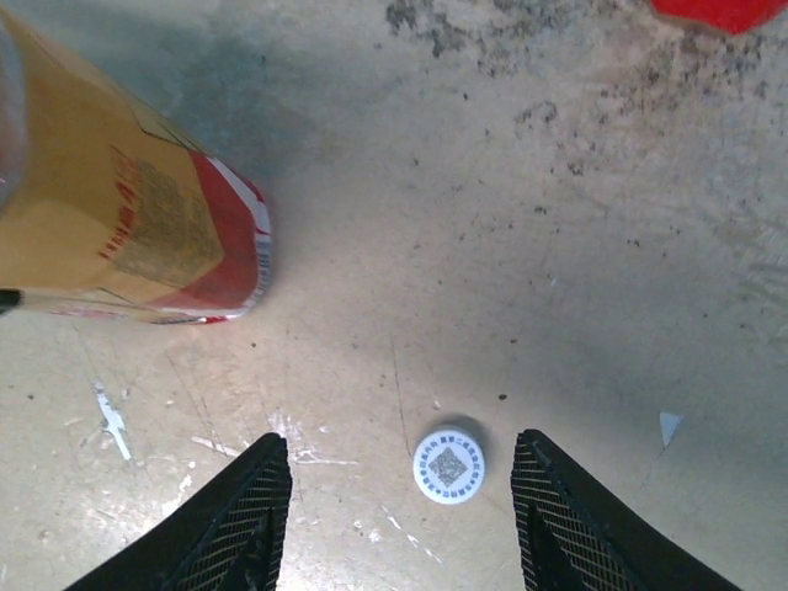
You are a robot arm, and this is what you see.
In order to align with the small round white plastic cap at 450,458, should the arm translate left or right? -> right
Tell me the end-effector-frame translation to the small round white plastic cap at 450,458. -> right 2.0 cm, down 7.5 cm and forward 7.1 cm
